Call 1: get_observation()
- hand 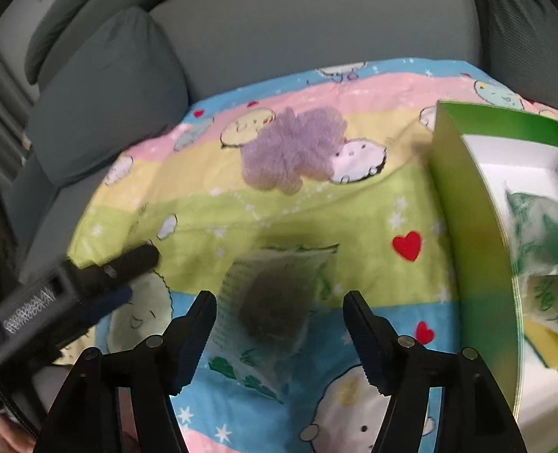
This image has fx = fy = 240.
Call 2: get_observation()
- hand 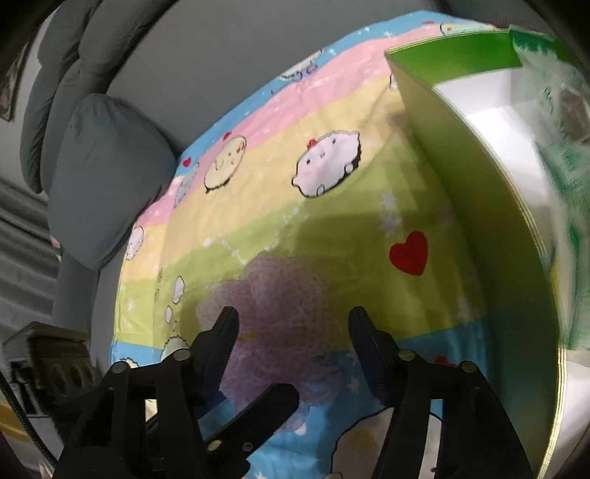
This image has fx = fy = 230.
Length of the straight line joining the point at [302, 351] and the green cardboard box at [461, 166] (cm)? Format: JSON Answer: {"estimate_cm": 12.3}
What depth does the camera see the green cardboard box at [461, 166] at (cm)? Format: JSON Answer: {"estimate_cm": 6.9}
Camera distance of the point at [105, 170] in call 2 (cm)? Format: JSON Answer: {"estimate_cm": 33.5}
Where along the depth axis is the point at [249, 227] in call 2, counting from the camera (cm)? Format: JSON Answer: {"estimate_cm": 20.9}
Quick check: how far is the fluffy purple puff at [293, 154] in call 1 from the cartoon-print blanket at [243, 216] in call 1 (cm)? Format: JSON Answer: {"estimate_cm": 7.6}
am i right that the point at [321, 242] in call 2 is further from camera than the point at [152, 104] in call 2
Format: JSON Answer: {"estimate": false}
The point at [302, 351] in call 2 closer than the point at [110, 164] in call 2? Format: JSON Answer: {"estimate": true}
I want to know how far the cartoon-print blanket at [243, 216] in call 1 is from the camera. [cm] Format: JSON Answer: {"estimate_cm": 23.0}
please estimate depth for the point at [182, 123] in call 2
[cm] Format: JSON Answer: {"estimate_cm": 43.3}
